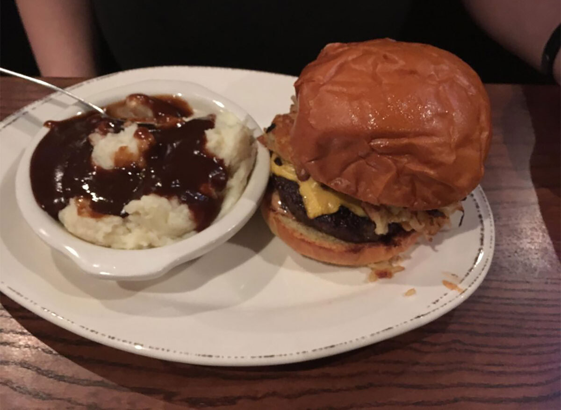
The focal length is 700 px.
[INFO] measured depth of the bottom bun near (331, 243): 0.43 m.
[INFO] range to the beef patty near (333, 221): 0.42 m.
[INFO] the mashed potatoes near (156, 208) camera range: 0.38 m.
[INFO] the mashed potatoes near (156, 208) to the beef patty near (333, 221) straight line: 0.11 m.
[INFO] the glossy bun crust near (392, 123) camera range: 0.38 m.
